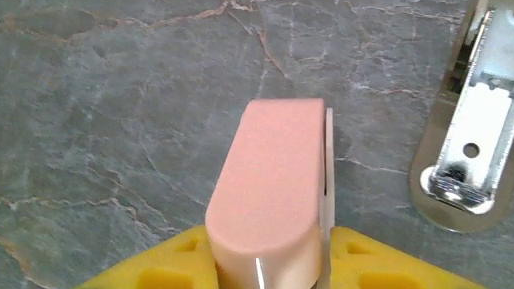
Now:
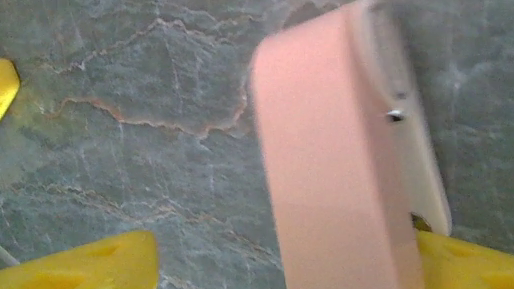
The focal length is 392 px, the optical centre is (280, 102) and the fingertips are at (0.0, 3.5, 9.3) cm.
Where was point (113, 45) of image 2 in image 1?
[57, 201]
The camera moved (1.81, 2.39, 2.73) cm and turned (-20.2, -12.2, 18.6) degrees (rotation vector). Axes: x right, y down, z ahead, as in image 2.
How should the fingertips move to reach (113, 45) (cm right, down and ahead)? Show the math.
Same point in image 1: (57, 201)
Lens distortion: small
Without the rotation = (57, 201) rotated by (20.2, 12.2, -18.6) degrees = (180, 105)
Parallax in x = 180 - 113 = 67 px
Pixels from centre = 180 - 280 = -100 px
Depth = (focal length * move right - pixels from centre * move ahead) / parallax = (392 * 1.81 - (-100) * 2.73) / 67 = (709.52 - (-273)) / 67 = 982.52 / 67 = 14.7 cm
Right of the camera = (x - centre x) * depth / focal length = (113 - 280) * 14.7 / 392 = -6.3 cm
Down from the camera = (y - centre y) * depth / focal length = (45 - 102) * 14.7 / 392 = -2.1 cm
From the fingertips = (right, down, depth) - fingertips = (-6.3, -2.1, 14.7) - (0.0, 3.5, 9.3) = (-6.3, -5.6, 5.4) cm
Would closing now pinch that exact spot? no
